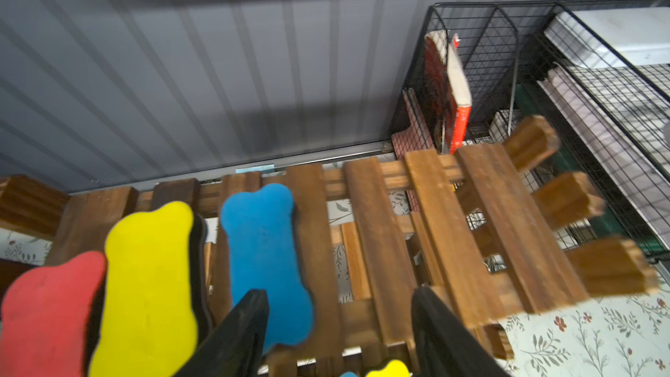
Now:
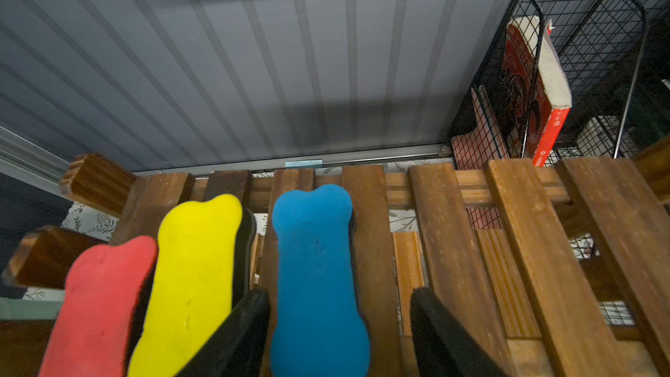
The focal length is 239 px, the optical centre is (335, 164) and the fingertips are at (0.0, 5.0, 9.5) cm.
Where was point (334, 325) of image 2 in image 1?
[281, 295]
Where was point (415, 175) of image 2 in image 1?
[348, 169]
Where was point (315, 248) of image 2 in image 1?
[263, 239]
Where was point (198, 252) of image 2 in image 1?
[150, 257]
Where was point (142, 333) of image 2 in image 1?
[100, 339]
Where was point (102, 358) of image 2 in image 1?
[57, 372]
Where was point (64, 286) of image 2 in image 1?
[0, 313]
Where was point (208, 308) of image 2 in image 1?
[168, 305]
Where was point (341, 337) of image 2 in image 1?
[287, 303]
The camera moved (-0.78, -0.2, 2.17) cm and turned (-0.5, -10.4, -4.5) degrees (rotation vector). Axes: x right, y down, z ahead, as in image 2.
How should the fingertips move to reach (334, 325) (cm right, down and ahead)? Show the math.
In image 1: (281, 295)
Lens distortion: small
Without the rotation = (281, 295) rotated by (0.5, 10.4, 4.5) degrees = (316, 286)
Shift in y = 286 - 325 = -39 px
Pixels from centre = 286 - 164 = 122 px
Depth = (focal length · move down - pixels from centre · move ahead) / shift = (239 · (-0.2) - 122 · 2.17) / (-39) = (-47.8 - 264.74) / (-39) = -312.54 / (-39) = 8.0 cm
Right of the camera ≈ 0.0 cm
Down from the camera ≈ 5.1 cm
From the fingertips = (right, down, depth) - fingertips = (0.0, 5.1, 8.0) - (0.0, 5.0, 9.5) = (0.0, 0.1, -1.5) cm
Would the fingertips close on that exact spot? yes
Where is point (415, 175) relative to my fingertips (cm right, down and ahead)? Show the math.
In image 1: (348, 169)
Lens distortion: small
Without the rotation = (348, 169) rotated by (0.5, 10.4, 4.5) degrees = (392, 170)
Shift in x = 392 - 415 = -23 px
Pixels from centre = 392 - 335 = 57 px
Depth = (focal length · move right - pixels from centre · move ahead) / shift = (239 · (-0.78) - 57 · 2.17) / (-23) = (-186.42 - 123.69) / (-23) = -310.11 / (-23) = 13.5 cm
Right of the camera = (x - centre x) · depth / focal length = (415 - 335) · 13.5 / 239 = 4.5 cm
Down from the camera = (y - centre y) · depth / focal length = (175 - 164) · 13.5 / 239 = 0.6 cm
From the fingertips = (right, down, depth) - fingertips = (4.5, 0.6, 13.5) - (0.0, 5.0, 9.5) = (4.5, -4.4, 4.0) cm
Would the fingertips close on that exact spot? no
